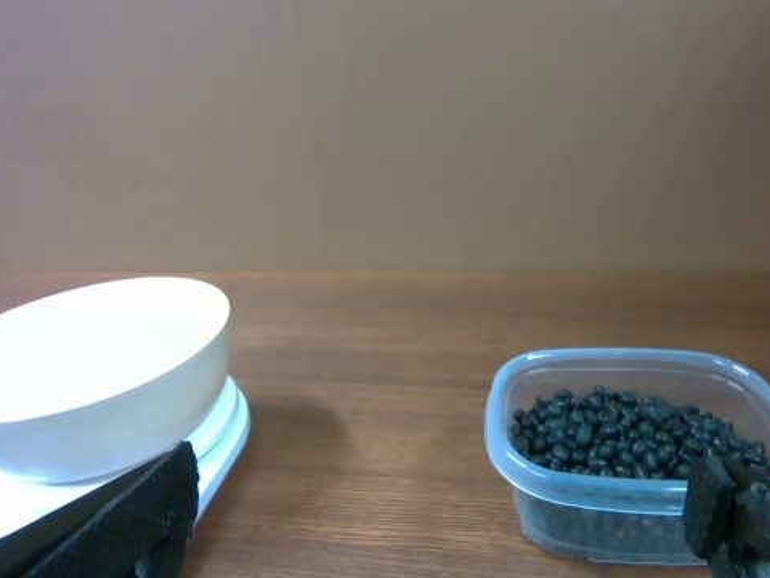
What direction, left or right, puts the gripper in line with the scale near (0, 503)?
Left
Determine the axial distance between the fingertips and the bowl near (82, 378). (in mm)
238 mm
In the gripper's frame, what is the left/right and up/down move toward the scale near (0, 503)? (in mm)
265 mm to the left; 170 mm down
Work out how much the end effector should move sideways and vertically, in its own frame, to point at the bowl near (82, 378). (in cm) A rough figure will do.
27 cm to the left; 14 cm down
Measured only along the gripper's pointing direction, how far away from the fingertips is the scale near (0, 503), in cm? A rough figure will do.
15 cm
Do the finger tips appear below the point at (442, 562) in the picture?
No
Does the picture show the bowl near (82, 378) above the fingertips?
Yes
